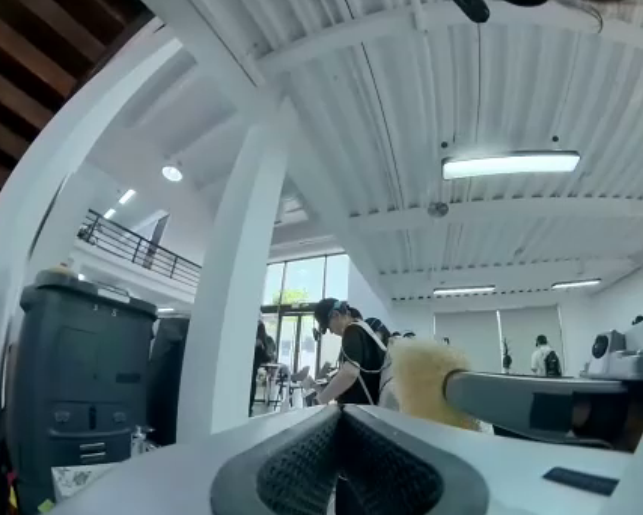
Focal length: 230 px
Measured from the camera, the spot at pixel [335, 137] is 2.11m away.
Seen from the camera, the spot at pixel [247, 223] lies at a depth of 1.18m.
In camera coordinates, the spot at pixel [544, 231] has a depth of 2.71m.
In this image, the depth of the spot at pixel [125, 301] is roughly 0.79m.
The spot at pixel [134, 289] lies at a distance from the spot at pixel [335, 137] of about 5.14m.
